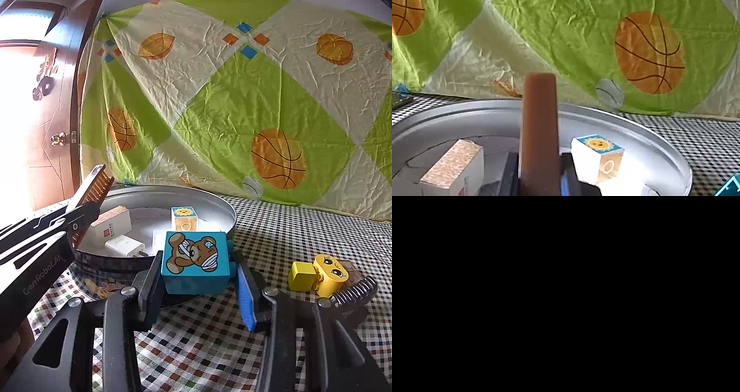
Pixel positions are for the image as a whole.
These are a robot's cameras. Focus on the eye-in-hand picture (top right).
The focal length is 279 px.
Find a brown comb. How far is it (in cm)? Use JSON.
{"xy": [538, 171], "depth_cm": 10.6}
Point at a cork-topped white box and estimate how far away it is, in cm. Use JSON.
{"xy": [452, 176], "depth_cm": 20.1}
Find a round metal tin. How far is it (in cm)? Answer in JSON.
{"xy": [638, 139], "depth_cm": 29.0}
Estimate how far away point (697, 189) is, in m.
0.28
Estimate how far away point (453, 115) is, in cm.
31.6
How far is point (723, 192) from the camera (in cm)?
11.4
